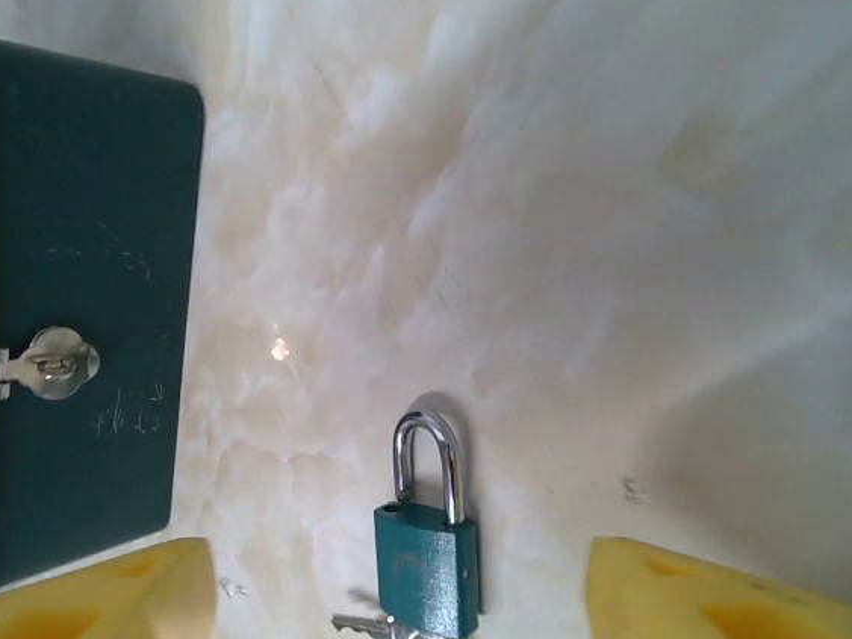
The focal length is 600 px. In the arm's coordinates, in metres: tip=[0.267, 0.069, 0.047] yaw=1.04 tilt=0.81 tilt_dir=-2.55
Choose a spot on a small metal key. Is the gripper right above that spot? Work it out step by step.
Small metal key: at (368, 626)
Going straight down, the gripper lands at: (528, 498)
Gap right in the image ≈ -0.043 m
Gap up in the image ≈ -0.046 m
Image right, in the arm's axes = (cos(yaw), sin(yaw)) = (cos(1.04), sin(1.04)) = (0.506, 0.862)
Image up, in the arm's axes = (-sin(yaw), cos(yaw)) = (-0.862, 0.506)
Move = gap right × image right + gap up × image up = -0.043 × (0.506, 0.862) + (-0.046) × (-0.862, 0.506) = (0.018, -0.060) m
New position = tip + move = (0.267, 0.069) + (0.018, -0.060) = (0.285, 0.009) m
Length of the move = √(0.018² + (-0.060)²) = 0.063 m
Lined up (within 0.02 m)? 0.063 ≥ 0.02, so no
